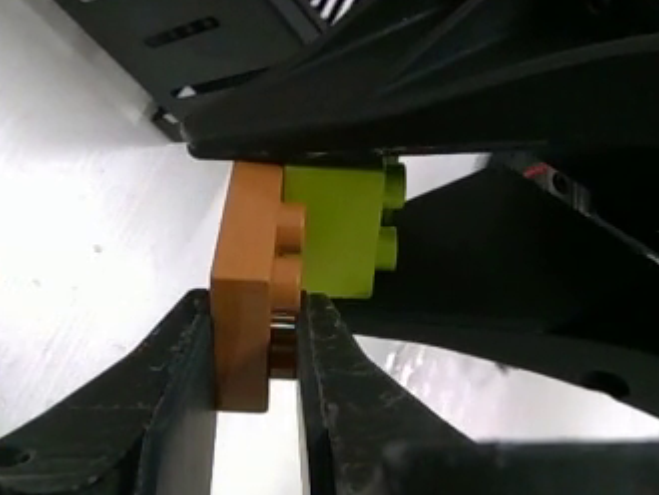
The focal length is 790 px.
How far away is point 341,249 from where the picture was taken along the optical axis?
155mm

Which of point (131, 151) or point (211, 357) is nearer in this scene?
point (211, 357)

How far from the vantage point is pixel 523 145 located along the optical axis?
0.430 feet

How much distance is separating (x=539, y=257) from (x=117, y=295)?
0.267 metres

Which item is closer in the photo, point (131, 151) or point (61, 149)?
point (61, 149)

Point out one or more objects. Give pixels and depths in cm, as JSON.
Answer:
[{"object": "orange lego", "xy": [245, 291], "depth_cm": 12.5}, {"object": "yellow-green lego", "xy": [339, 227], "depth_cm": 15.2}]

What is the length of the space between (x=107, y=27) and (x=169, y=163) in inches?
3.47

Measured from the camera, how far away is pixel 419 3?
6.36 inches

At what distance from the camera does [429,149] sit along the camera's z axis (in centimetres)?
13.9

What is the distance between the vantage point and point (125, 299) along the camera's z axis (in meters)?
0.390

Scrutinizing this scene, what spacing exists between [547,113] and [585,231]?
0.053 m

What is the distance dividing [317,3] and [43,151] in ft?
0.507

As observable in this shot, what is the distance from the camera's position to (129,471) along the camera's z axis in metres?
0.067

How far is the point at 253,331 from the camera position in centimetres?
12.8

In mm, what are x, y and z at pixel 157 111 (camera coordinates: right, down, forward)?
(-90, -71, 402)

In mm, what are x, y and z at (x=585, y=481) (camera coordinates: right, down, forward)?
(11, 10, 34)

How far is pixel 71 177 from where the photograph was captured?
367 millimetres

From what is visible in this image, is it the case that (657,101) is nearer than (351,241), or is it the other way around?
(657,101)
